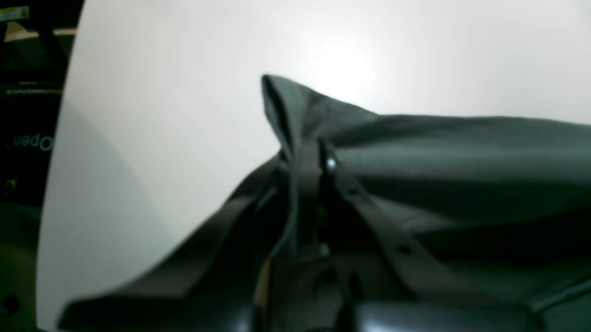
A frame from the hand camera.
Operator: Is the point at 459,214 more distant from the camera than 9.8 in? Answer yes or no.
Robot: No
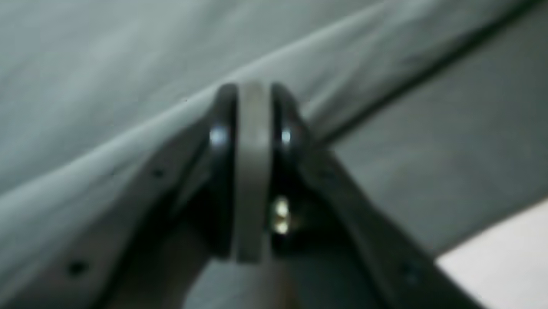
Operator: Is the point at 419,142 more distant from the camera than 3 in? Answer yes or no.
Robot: Yes
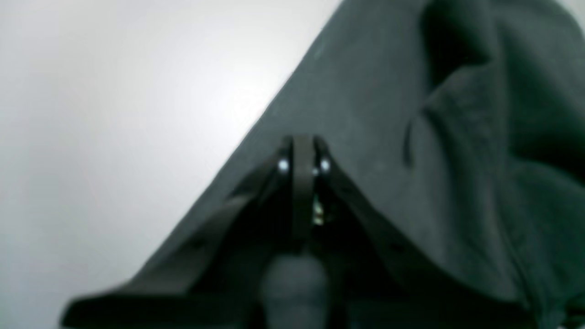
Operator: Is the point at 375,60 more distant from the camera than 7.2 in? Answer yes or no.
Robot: No
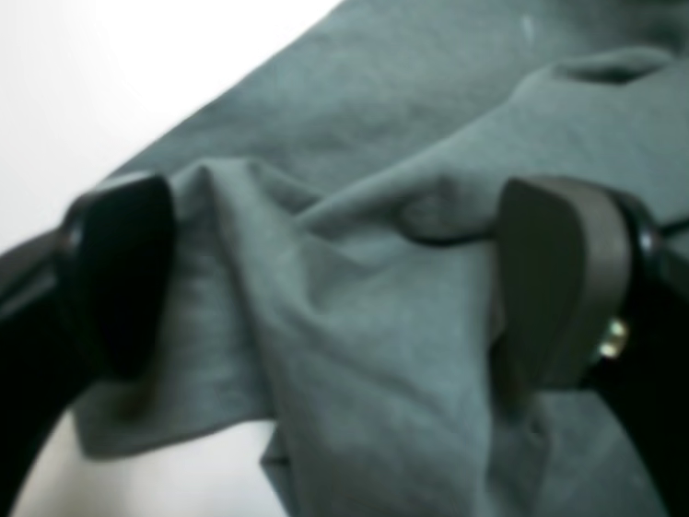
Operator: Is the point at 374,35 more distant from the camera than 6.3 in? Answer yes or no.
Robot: No
